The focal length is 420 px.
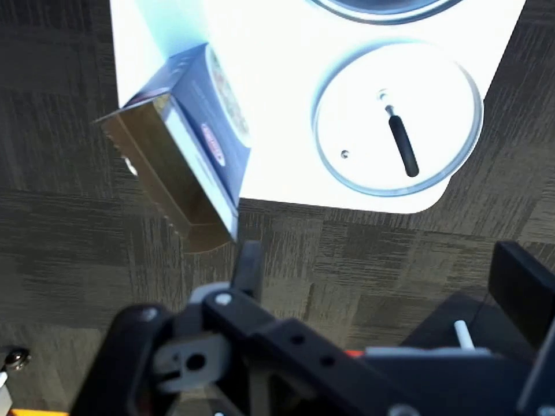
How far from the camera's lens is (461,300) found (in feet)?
4.664

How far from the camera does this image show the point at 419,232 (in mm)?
1270

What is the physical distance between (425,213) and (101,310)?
45.37 inches

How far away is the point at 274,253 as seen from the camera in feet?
4.387

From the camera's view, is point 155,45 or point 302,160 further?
point 302,160

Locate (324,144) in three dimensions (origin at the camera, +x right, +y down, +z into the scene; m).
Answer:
(0.048, -0.065, 0.428)

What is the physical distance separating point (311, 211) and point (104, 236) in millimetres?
647

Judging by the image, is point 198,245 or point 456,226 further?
point 456,226

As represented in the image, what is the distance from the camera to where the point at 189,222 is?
0.316m

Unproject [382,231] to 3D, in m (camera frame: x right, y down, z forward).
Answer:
(0.318, 0.071, 1.271)

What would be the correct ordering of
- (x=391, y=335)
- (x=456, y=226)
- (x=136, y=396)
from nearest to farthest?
(x=136, y=396) → (x=456, y=226) → (x=391, y=335)

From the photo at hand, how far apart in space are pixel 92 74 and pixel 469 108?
3.065 feet

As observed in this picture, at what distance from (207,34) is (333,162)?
17.1 cm

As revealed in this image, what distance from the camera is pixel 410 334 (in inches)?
60.27

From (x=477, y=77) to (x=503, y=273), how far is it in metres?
0.302

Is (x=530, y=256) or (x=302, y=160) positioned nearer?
(x=530, y=256)

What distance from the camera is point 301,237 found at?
1.295 m

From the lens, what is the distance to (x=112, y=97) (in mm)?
1083

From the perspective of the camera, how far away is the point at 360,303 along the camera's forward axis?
1.449 metres

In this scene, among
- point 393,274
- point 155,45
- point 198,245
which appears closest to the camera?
point 198,245

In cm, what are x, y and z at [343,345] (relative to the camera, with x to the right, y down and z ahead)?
(24.9, 52.2, 159.4)

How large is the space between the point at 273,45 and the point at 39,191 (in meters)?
1.111

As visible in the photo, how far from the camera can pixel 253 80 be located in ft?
1.333
